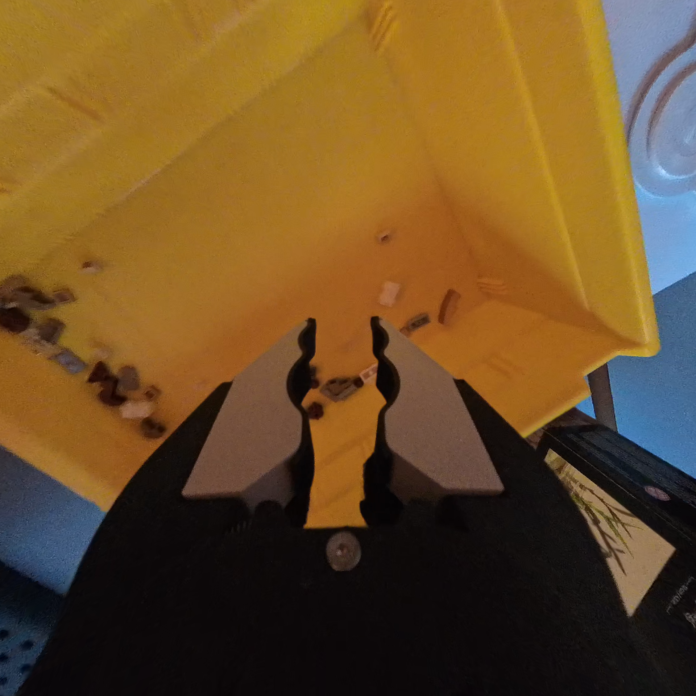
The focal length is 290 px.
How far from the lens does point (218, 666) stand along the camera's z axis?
1.53 inches

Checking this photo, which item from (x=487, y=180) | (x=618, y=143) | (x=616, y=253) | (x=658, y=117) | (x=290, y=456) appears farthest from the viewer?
(x=658, y=117)

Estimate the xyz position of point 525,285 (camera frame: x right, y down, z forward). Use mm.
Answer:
(107, -38, 176)

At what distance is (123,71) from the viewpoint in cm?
10.0

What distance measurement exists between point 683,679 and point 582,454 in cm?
11.6

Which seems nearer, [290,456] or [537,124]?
[290,456]

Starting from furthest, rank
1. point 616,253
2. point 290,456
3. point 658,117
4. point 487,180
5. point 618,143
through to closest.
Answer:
point 658,117 → point 487,180 → point 616,253 → point 618,143 → point 290,456

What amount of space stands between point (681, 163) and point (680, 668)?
0.31 meters

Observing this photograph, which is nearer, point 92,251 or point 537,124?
point 537,124

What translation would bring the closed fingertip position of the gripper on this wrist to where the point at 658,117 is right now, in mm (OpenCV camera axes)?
(198, -133, 32)

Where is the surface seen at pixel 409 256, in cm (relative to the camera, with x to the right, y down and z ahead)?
(4.2, -6.3, 20.0)

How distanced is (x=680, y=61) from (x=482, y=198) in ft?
0.52

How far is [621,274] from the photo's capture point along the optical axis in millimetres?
122

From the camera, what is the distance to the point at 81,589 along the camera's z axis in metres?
0.05

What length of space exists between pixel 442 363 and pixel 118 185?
0.696ft

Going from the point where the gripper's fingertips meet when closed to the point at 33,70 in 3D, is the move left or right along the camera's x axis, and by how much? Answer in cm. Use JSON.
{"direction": "left", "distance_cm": 8.9}

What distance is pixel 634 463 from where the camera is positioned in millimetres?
208

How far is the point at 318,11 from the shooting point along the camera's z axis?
12.9cm

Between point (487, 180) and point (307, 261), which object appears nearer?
point (487, 180)

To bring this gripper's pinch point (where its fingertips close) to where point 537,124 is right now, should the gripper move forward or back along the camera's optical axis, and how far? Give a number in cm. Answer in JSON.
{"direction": "back", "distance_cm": 4.0}

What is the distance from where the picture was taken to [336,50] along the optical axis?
0.16m

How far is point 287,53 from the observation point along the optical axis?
0.14 metres

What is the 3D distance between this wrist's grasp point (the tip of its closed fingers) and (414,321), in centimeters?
7.8

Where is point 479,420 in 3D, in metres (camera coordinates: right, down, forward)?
(0.036, 0.020, 0.080)

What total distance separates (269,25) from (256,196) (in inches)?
2.82

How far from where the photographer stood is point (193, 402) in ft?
0.69

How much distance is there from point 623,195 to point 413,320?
4.88 inches
